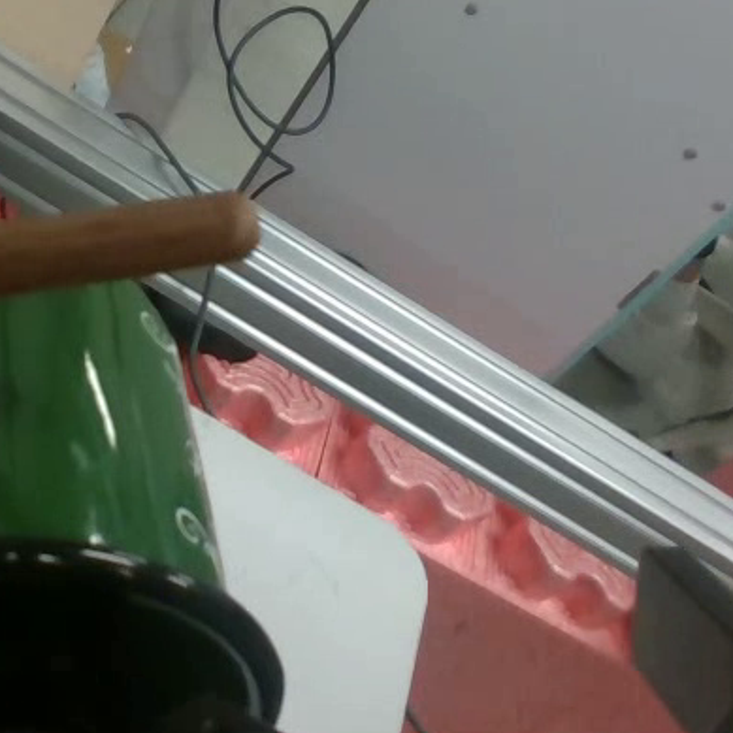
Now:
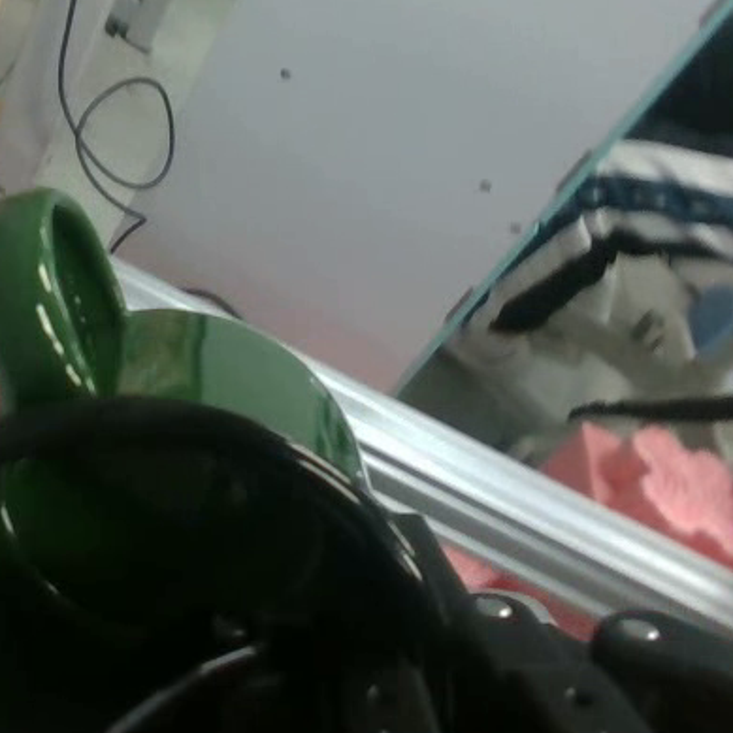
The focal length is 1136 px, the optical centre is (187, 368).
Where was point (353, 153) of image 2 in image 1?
[538, 108]
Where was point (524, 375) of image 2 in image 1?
[650, 364]
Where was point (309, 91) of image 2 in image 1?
[497, 34]
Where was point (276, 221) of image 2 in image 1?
[437, 180]
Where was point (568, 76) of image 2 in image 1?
out of view
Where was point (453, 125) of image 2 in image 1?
[660, 83]
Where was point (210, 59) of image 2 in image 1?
out of view
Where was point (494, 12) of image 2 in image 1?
out of view
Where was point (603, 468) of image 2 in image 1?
out of view
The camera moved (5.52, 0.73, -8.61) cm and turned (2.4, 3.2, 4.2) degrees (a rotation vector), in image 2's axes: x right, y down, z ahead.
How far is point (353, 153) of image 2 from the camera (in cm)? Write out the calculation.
In image 1: (538, 108)
Lens distortion: small
With the camera's turn undone = (538, 108) rotated by (-2.4, -3.2, -4.2) degrees = (449, 139)
Parallax in x = 449 - 353 = 96 px
Pixels from centre = 449 - 187 = 262 px
Depth = (focal length * move right - pixels from centre * move ahead) / parallax = (1136 * 5.52 - 262 * (-8.61)) / 96 = (6270.72 - (-2255.82)) / 96 = 8526.54 / 96 = 88.8 cm
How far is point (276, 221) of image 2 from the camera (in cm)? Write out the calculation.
In image 1: (437, 180)
Lens distortion: small
With the camera's turn undone = (437, 180) rotated by (-2.4, -3.2, -4.2) degrees = (358, 215)
Parallax in x = 358 - 276 = 82 px
Pixels from centre = 358 - 187 = 171 px
Depth = (focal length * move right - pixels from centre * move ahead) / parallax = (1136 * 5.52 - 171 * (-8.61)) / 82 = (6270.72 - (-1472.31)) / 82 = 7743.03 / 82 = 94.4 cm
